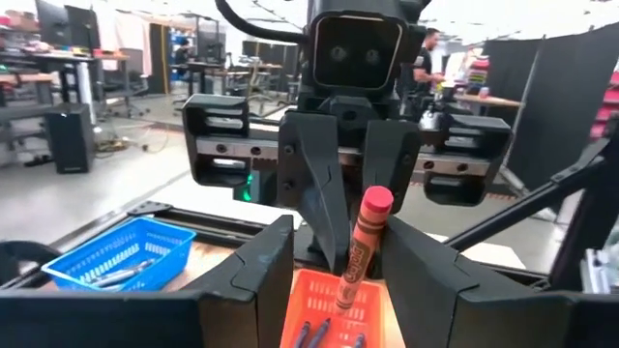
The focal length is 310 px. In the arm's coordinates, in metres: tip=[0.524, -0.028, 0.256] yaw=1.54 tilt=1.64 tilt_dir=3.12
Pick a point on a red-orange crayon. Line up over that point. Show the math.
Red-orange crayon: at (360, 253)
Spot straight below the gripper: (336, 258)
Error right in the picture ~ 0.007 m
Error up in the picture ~ -0.004 m
Picture right, in the arm's axes = (cos(yaw), sin(yaw)) = (cos(1.54), sin(1.54)) = (0.031, 1.000)
Picture up, in the arm's axes = (-sin(yaw), cos(yaw)) = (-1.000, 0.031)
Move = error right * picture right + error up * picture up = 0.007 * (0.031, 1.000) + (-0.004) * (-1.000, 0.031) = (0.004, 0.007) m
Goal = tip + move = (0.524, -0.028) + (0.004, 0.007) = (0.528, -0.021) m
Distance to move = sqrt(0.004**2 + 0.007**2) = 0.008 m
Lined up already (within 0.02 m)? 0.008 < 0.02, so yes
